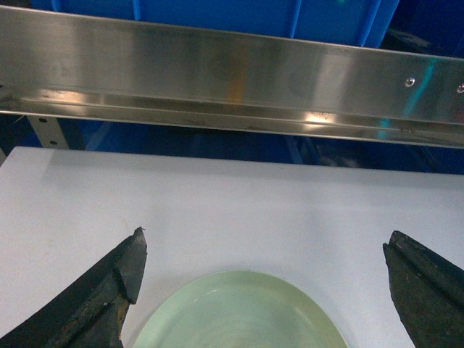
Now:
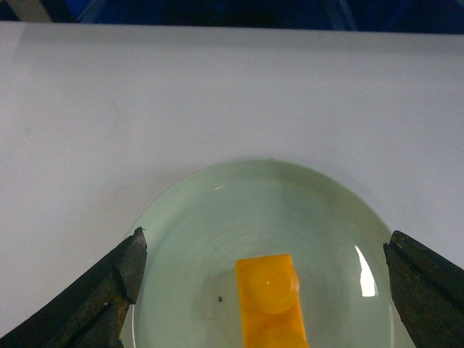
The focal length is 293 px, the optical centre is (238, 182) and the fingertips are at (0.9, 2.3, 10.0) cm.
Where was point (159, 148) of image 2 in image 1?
[161, 258]
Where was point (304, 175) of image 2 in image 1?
[274, 284]
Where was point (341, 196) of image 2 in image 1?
[303, 301]
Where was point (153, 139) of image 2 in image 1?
[155, 250]
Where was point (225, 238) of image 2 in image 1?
[213, 336]
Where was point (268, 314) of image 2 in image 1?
out of view
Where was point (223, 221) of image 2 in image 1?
[212, 321]
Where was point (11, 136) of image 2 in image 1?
[36, 246]
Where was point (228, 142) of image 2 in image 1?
[214, 254]
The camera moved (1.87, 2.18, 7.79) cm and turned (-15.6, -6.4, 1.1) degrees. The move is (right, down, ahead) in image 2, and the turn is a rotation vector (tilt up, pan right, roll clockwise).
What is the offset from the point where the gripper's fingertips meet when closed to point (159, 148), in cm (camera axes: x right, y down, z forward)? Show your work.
Match in image 1: (161, 258)
Lens distortion: small
Corrected for the turn = (161, 258) rotated by (15.6, 6.4, -1.1) degrees = (198, 177)
Shift in x = 198 − 159 = 39 px
Pixels from centre = 198 − 238 = -40 px
Depth = (focal length × move right − pixels from centre × move ahead) ÷ shift = (293 × 1.87 − (-40) × 7.79) ÷ 39 = (547.91 − (-311.6)) ÷ 39 = 859.51 ÷ 39 = 22.0 cm
Right of the camera = (x − centre x) × depth ÷ focal length = (159 − 238) × 22.0 ÷ 293 = -5.9 cm
Down from the camera = (y − centre y) × depth ÷ focal length = (148 − 182) × 22.0 ÷ 293 = -2.6 cm
From the fingertips = (right, down, depth) − fingertips = (-5.9, -2.6, 22.0) − (0.9, 2.3, 10.0) = (-6.8, -4.9, 12.0) cm
Between the fingers? no
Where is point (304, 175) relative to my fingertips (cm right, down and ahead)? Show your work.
Match in image 1: (274, 284)
Lens distortion: small
Corrected for the turn = (274, 284) rotated by (15.6, 6.4, -1.1) degrees = (306, 200)
Shift in y = 200 − 175 = 25 px
Pixels from centre = 200 − 182 = 18 px
Depth = (focal length × move down − pixels from centre × move ahead) ÷ shift = (293 × 2.18 − 18 × 7.79) ÷ 25 = (638.74 − 140.22) ÷ 25 = 498.52 ÷ 25 = 19.9 cm
Right of the camera = (x − centre x) × depth ÷ focal length = (304 − 238) × 19.9 ÷ 293 = 4.5 cm
Down from the camera = (y − centre y) × depth ÷ focal length = (175 − 182) × 19.9 ÷ 293 = -0.5 cm
From the fingertips = (right, down, depth) − fingertips = (4.5, -0.5, 19.9) − (0.9, 2.3, 10.0) = (3.6, -2.8, 9.9) cm
Between the fingers? no
